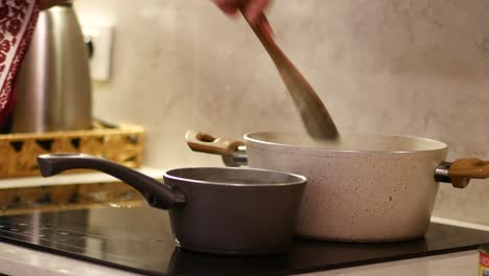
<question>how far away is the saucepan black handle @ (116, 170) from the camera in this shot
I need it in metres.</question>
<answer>1.57 metres</answer>
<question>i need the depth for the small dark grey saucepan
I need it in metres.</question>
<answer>1.55 metres</answer>
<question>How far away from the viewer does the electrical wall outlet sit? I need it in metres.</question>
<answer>2.45 metres</answer>
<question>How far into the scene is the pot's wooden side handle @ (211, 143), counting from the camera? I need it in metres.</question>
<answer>1.83 metres</answer>
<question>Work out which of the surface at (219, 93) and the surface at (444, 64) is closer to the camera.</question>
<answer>the surface at (444, 64)</answer>
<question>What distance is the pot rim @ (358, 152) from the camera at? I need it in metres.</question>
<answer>1.63 metres</answer>
